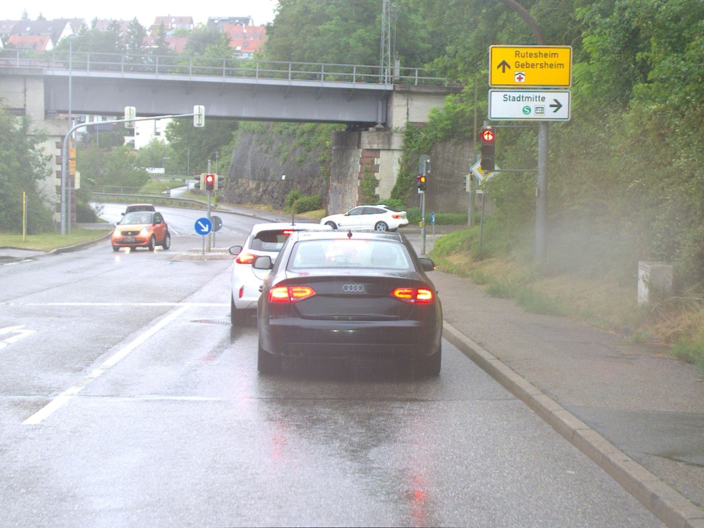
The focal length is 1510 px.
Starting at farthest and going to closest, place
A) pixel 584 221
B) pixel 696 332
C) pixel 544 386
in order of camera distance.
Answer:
pixel 584 221
pixel 696 332
pixel 544 386

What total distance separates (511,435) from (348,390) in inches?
149

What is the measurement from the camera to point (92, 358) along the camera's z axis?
48.9 ft

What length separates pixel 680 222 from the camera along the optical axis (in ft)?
68.2

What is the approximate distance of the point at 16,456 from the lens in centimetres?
906

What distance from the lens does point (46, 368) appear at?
1426 centimetres

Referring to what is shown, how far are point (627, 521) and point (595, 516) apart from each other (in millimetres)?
158

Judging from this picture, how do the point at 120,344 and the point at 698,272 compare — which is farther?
the point at 698,272

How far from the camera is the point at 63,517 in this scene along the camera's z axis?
7.43 metres

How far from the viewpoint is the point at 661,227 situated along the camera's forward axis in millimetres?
21573

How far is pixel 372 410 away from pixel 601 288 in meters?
13.1

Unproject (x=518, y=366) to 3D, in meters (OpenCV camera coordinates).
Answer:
(1.51, 0.92, 13.68)

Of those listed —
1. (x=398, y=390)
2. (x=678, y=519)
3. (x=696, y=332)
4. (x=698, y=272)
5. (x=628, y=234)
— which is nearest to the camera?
(x=678, y=519)

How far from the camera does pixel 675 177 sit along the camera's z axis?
832 inches

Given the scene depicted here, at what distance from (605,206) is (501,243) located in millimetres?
12031

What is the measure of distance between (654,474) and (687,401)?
374cm

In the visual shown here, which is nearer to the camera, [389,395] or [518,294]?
[389,395]

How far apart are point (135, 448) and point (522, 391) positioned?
414 cm

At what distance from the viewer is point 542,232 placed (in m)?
33.5

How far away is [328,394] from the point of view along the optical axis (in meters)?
13.7

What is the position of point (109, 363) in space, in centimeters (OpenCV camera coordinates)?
(-234, 95, 1451)

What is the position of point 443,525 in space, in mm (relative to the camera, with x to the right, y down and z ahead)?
(445, 1259, 7328)

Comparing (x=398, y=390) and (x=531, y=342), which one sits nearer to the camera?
(x=398, y=390)
